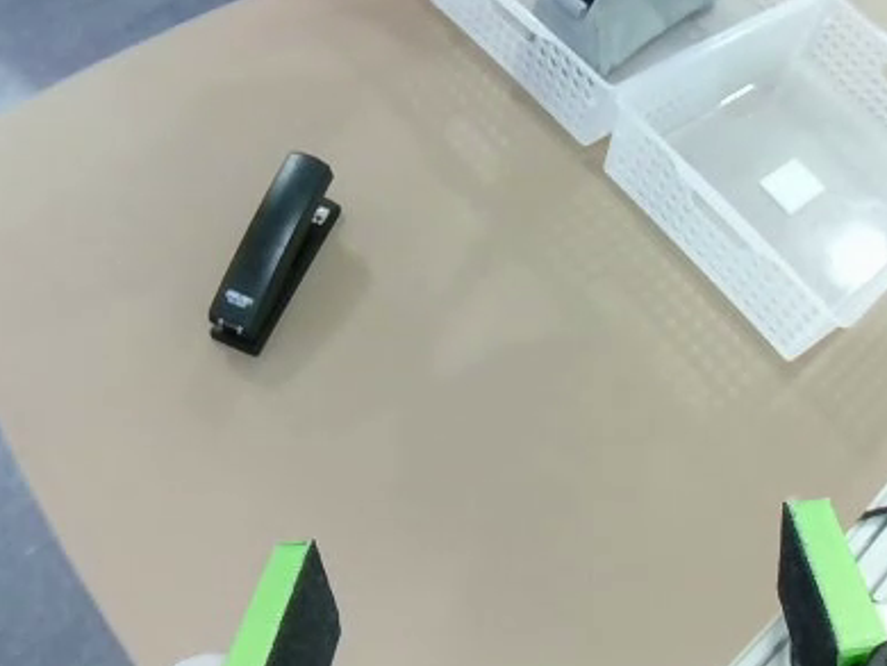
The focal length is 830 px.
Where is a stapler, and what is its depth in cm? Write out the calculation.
Position in the image: (274, 253)
Edge pixels: (229, 344), (323, 163)
Apparent size = sqrt((323 - 229)**2 + (344 - 163)**2) = 204 px
Physical size ~ 12.0 cm
Depth = focal length * physical size / apparent size = 830 * 12.0 / 204 = 48.8 cm
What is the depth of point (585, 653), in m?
0.423
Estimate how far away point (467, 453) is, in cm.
47.1
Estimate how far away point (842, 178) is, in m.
0.626
